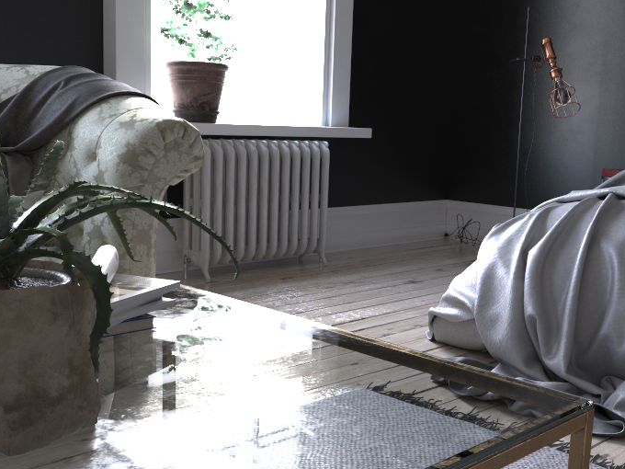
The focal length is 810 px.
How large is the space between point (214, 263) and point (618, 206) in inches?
96.0

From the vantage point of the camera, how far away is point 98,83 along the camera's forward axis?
3.26 meters

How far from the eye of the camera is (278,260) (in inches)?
219

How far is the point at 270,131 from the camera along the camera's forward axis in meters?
5.09

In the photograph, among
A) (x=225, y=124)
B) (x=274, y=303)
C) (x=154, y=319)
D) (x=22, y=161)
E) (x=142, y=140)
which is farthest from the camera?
(x=225, y=124)

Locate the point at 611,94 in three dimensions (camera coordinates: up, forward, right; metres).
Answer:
(1.01, 5.80, 2.15)

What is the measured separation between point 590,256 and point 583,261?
0.23 feet

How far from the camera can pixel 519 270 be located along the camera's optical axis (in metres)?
3.11

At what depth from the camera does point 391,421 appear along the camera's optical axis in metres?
1.07

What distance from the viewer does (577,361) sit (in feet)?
9.70

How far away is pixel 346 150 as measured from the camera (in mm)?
6014

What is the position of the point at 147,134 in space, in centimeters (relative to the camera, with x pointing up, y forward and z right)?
(35, 291, -58)

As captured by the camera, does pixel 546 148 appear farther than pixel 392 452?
Yes

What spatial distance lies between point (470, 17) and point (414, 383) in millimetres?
5872

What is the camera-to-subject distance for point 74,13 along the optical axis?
4440 mm

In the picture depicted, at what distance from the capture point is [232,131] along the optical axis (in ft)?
16.0

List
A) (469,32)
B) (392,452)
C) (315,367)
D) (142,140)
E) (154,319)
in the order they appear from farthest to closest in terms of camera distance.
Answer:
(469,32), (142,140), (154,319), (315,367), (392,452)

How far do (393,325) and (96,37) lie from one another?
2.28 meters

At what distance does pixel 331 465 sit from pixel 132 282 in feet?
2.35

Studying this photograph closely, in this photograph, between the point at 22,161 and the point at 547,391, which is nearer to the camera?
the point at 547,391

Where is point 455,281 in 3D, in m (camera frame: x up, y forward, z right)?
(-0.20, 3.48, 0.62)

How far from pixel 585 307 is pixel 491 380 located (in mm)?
1871

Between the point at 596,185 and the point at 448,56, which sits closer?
the point at 596,185
